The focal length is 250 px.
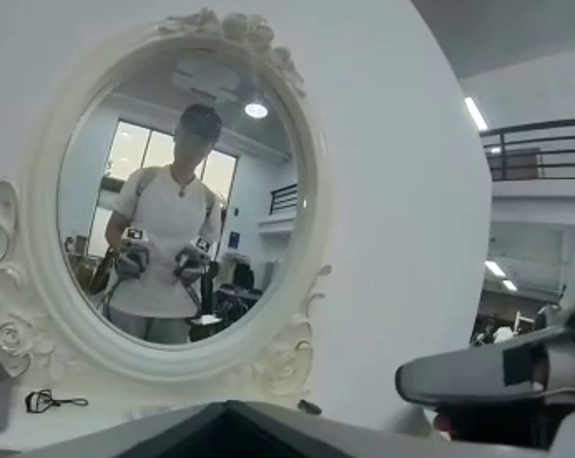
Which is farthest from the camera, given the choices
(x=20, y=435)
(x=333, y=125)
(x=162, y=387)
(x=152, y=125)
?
(x=333, y=125)

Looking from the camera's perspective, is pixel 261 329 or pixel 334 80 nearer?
pixel 261 329

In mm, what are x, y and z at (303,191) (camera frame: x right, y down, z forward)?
(34, -79, 555)

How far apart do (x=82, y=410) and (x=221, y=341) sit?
0.906 feet

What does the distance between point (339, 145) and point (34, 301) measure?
25.83 inches

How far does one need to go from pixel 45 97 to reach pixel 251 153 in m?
0.375

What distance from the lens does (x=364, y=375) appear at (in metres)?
0.646

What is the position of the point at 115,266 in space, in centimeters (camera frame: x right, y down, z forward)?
(-27.7, 5.2, 34.4)

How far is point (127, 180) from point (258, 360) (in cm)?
42.1

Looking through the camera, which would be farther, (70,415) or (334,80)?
(334,80)

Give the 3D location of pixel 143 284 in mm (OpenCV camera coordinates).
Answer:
(-242, 89, 372)

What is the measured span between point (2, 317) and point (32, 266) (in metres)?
0.101

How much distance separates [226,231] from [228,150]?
0.158 m

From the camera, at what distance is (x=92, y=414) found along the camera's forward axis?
0.760 feet

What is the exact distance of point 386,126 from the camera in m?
0.707

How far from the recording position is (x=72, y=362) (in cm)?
25.9

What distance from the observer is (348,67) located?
633 mm

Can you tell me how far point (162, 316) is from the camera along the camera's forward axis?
15.19 inches

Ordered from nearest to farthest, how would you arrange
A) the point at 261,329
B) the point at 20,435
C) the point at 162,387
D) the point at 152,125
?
1. the point at 20,435
2. the point at 162,387
3. the point at 152,125
4. the point at 261,329

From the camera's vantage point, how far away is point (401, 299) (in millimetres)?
736

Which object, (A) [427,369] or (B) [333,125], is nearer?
(A) [427,369]

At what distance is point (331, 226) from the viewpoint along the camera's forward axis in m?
0.557

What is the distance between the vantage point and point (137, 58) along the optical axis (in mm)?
352
